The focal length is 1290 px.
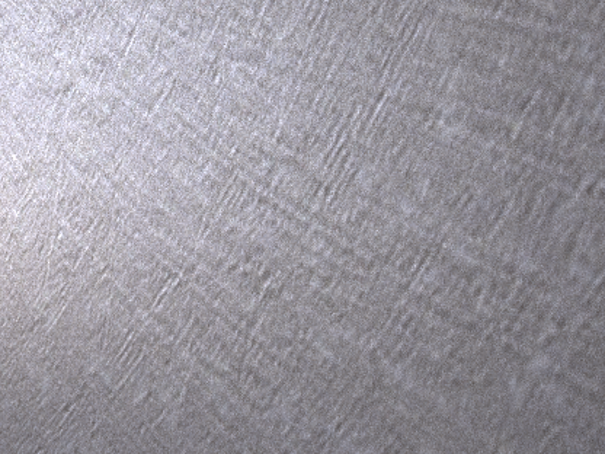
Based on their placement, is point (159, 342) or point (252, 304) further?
point (159, 342)

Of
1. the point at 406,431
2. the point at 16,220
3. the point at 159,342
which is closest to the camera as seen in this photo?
the point at 406,431

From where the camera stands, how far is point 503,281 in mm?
337

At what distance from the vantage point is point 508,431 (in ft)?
1.10

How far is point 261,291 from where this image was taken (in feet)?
1.38

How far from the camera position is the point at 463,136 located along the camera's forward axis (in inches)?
13.8

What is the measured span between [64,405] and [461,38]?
25cm

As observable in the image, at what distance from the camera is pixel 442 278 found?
1.16 ft

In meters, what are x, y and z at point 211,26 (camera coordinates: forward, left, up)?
(0.45, 0.03, 0.07)

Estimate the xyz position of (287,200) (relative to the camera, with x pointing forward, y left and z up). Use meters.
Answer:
(0.41, 0.00, 0.01)

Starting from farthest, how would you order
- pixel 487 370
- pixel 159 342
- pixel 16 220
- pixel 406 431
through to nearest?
pixel 16 220 → pixel 159 342 → pixel 406 431 → pixel 487 370

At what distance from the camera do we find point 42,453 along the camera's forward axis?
1.76ft

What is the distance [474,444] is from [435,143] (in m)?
0.08

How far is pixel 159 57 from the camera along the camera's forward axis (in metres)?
0.48

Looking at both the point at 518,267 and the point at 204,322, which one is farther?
the point at 204,322

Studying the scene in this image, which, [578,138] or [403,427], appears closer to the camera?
[578,138]

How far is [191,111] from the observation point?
46 cm

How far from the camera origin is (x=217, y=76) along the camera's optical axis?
1.46 feet

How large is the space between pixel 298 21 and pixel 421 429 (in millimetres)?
135

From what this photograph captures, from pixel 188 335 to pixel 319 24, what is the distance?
0.12 m

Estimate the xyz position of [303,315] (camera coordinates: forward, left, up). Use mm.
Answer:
(402, 0, -27)

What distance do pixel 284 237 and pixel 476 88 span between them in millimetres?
92

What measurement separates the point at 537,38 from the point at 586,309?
70 millimetres
